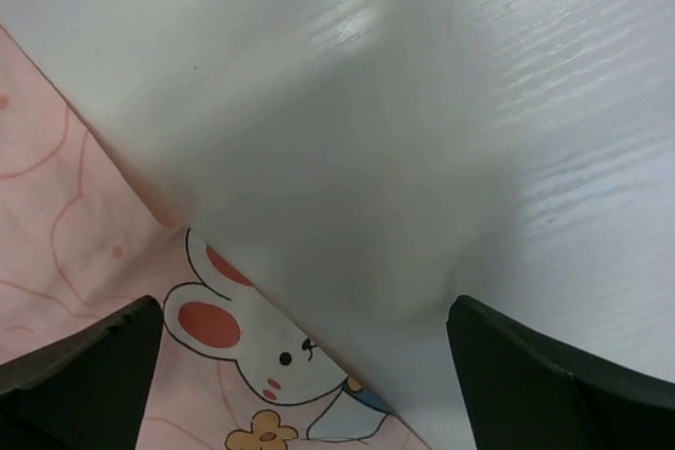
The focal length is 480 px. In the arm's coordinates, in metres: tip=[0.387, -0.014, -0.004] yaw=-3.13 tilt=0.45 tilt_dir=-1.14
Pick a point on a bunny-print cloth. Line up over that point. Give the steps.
Bunny-print cloth: at (39, 241)
Going straight down, the gripper lands at: (308, 292)
Offset right in the image ≈ -0.089 m
Offset up in the image ≈ 0.015 m
Image right, in the arm's axes = (cos(yaw), sin(yaw)) = (cos(-3.13), sin(-3.13)) = (-1.000, -0.012)
Image up, in the arm's axes = (-sin(yaw), cos(yaw)) = (0.012, -1.000)
Move = offset right × image right + offset up × image up = -0.089 × (-1.000, -0.012) + 0.015 × (0.012, -1.000) = (0.089, -0.014) m
New position = tip + move = (0.387, -0.014) + (0.089, -0.014) = (0.476, -0.028) m
Distance to move = √(0.089² + (-0.014)²) = 0.090 m
Lined up already (within 0.02 m)? 0.090 ≥ 0.02, so no
